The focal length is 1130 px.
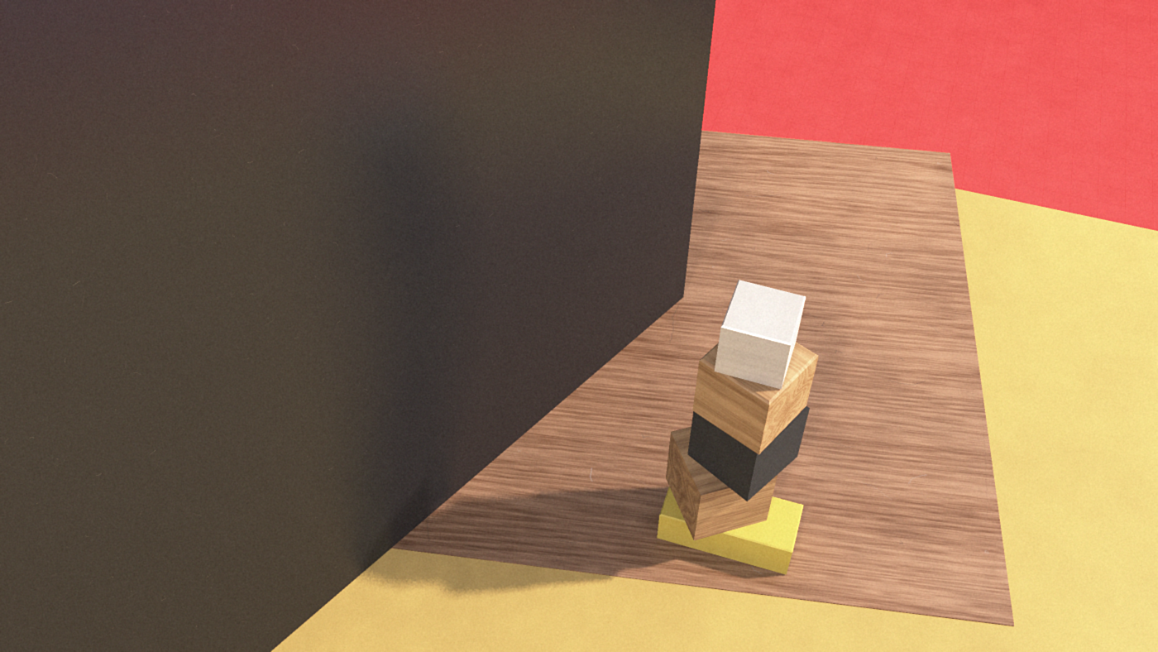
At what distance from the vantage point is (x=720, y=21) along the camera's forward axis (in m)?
2.198

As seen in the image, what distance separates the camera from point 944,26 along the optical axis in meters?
2.194

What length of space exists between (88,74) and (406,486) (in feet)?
0.837

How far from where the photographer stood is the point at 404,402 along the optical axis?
1.481ft

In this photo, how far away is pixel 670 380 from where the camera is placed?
57.2 cm

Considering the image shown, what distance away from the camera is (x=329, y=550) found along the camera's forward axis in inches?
18.32

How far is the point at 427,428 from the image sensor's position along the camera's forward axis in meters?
0.475

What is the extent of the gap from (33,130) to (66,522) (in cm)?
13.1

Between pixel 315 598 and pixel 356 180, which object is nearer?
pixel 356 180

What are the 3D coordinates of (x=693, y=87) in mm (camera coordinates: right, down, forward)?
(51, -106, 502)

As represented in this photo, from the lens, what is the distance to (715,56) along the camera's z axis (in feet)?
6.944

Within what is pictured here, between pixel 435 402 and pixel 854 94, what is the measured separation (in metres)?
1.724

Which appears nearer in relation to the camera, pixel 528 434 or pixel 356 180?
pixel 356 180

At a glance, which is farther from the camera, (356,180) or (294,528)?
(294,528)

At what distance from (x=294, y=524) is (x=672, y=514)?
0.162 metres

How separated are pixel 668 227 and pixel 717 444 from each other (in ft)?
0.460

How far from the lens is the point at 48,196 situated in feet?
0.918

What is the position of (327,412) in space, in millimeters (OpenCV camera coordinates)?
(-92, 32, 416)

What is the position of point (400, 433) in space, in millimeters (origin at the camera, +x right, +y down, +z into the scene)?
(-73, 44, 461)

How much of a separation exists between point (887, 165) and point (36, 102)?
530 millimetres

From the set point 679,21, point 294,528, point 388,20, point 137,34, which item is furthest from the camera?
point 679,21

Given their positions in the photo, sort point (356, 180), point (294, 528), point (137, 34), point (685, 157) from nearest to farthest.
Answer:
1. point (137, 34)
2. point (356, 180)
3. point (294, 528)
4. point (685, 157)

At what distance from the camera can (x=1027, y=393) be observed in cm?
56.9
